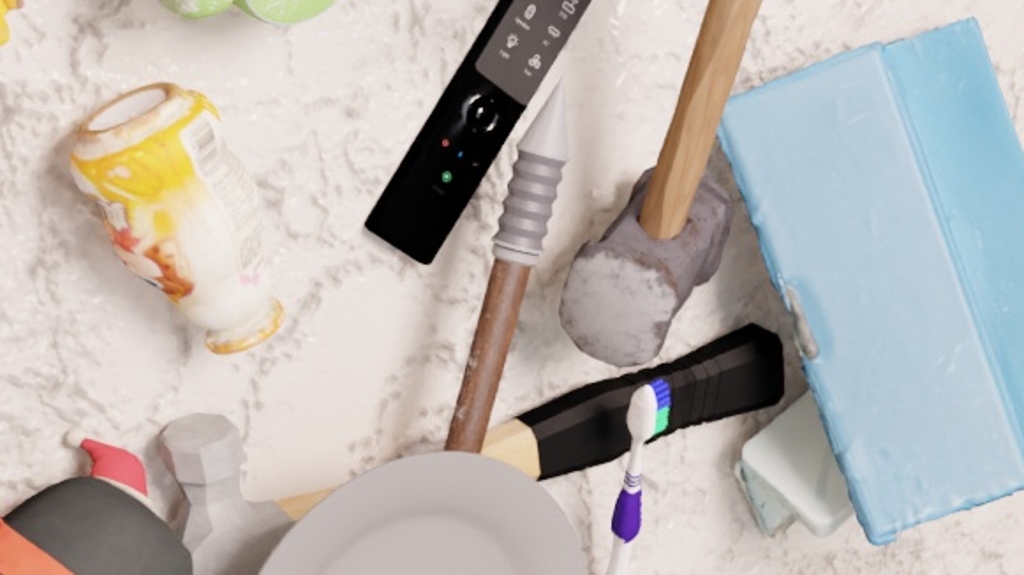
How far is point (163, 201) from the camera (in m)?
0.623
